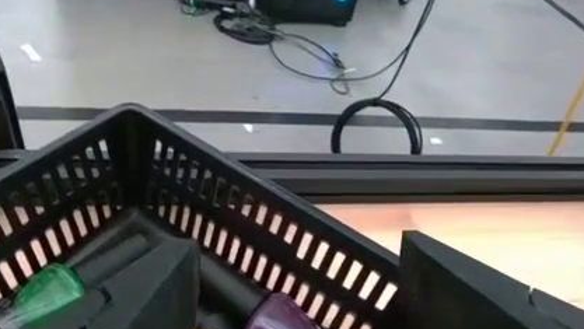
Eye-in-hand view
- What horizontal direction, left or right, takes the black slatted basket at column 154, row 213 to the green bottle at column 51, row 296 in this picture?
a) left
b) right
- a)
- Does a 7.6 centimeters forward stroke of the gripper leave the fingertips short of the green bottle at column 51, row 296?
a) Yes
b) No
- b)
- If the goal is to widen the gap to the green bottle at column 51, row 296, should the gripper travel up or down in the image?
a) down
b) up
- b)
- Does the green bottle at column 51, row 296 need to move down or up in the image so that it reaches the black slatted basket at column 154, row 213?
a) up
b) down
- a)
